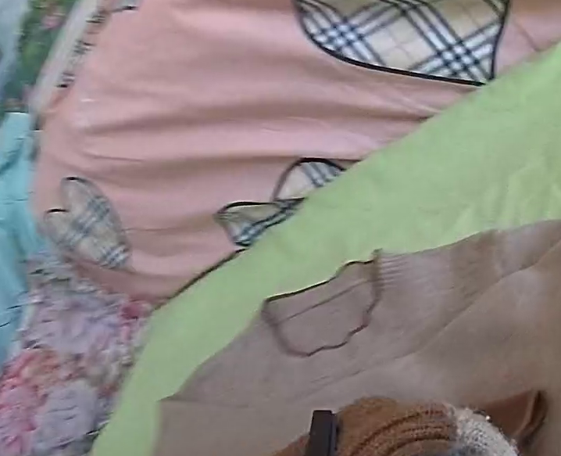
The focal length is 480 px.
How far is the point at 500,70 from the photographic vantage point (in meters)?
0.411

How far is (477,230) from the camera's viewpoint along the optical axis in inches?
13.42

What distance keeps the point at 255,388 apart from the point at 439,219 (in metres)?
0.228

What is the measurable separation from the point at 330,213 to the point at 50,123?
0.553 meters

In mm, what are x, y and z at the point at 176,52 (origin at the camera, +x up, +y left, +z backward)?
(199, 121, -513)

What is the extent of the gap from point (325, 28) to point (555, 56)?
0.219 meters

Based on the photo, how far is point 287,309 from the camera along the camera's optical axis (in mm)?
462

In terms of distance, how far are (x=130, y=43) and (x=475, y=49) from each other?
38.9 centimetres

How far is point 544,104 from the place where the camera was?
1.154 feet

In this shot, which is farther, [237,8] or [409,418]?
[237,8]

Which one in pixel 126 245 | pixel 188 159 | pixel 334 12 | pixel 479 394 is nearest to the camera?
pixel 479 394

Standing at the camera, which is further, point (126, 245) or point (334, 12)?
point (126, 245)

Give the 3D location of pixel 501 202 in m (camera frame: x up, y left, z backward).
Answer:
(0.023, -0.165, -0.337)

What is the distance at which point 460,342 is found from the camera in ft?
0.913

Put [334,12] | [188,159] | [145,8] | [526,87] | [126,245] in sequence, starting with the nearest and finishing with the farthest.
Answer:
[526,87] → [334,12] → [145,8] → [188,159] → [126,245]

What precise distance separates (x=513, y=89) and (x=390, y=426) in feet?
1.252

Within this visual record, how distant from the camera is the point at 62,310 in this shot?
2.585ft

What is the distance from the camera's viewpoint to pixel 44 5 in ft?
2.622

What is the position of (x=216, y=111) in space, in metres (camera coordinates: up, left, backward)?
(0.133, 0.075, -0.536)

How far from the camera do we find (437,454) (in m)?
0.098

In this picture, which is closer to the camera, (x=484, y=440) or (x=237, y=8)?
(x=484, y=440)

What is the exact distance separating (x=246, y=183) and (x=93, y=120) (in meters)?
0.236

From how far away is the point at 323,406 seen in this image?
1.141ft
